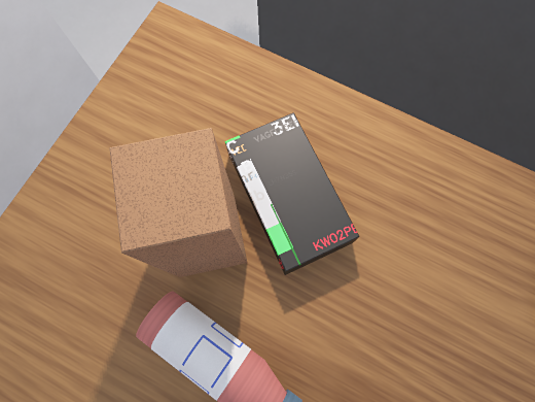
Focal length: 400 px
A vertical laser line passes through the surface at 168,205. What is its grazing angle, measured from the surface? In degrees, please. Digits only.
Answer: 90
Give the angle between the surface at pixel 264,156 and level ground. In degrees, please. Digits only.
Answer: 0
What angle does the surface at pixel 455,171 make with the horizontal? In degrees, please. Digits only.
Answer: 0
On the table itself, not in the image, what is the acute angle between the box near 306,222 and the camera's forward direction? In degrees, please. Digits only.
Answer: 22
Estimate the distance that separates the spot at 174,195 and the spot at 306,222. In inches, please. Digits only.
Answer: 5
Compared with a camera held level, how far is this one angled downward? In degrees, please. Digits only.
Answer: 74
